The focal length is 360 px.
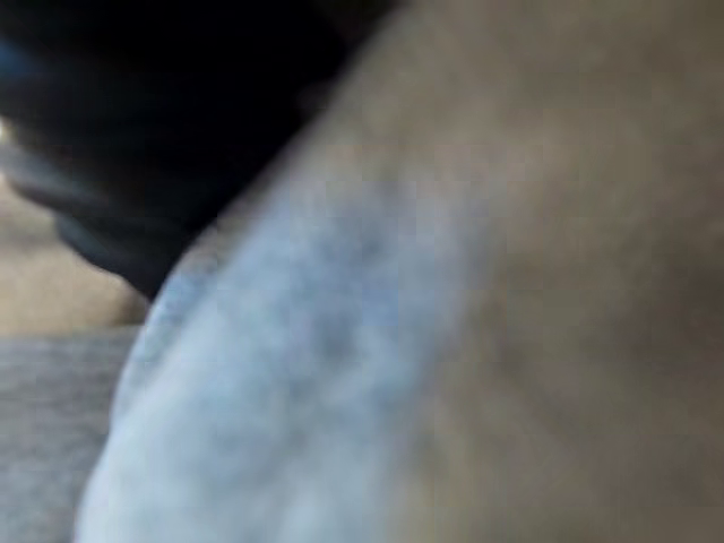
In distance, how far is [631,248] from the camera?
3.9 cm

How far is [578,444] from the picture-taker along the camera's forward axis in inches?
1.36

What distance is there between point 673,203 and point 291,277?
52mm

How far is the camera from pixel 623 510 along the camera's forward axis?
0.031 m

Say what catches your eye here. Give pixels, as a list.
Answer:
- cloth (294, 375)

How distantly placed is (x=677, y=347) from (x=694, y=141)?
44 mm

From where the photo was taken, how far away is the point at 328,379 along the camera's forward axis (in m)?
0.046

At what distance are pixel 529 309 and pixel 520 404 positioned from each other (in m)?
0.011

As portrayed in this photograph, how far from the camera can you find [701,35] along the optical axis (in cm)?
6.0

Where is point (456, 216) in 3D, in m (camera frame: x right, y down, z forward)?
(0.016, -0.010, 0.052)

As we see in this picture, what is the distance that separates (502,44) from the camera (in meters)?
0.066

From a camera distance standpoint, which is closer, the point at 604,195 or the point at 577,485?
the point at 577,485

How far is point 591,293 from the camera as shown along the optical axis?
0.128 ft

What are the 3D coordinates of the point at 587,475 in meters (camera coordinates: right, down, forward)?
(0.022, 0.017, 0.033)

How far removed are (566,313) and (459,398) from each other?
0.015 m

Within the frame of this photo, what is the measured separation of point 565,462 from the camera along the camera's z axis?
34 millimetres

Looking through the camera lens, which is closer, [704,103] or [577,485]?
[577,485]
